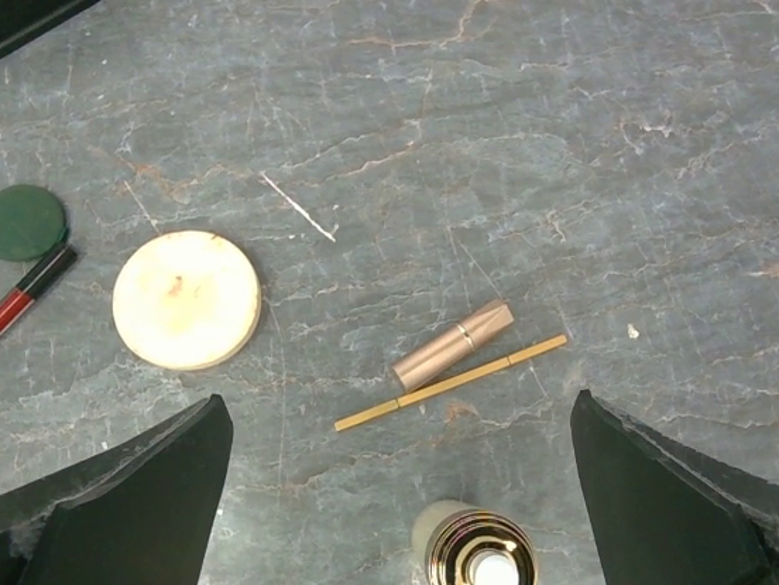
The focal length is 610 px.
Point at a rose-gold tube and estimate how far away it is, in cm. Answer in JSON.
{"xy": [481, 325], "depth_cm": 36.8}
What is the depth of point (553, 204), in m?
0.408
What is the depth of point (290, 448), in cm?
36.5
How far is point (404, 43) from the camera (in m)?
0.431
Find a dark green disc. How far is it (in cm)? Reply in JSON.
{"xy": [20, 229], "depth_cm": 38.2}
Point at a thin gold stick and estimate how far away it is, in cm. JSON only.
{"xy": [520, 356], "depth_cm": 37.9}
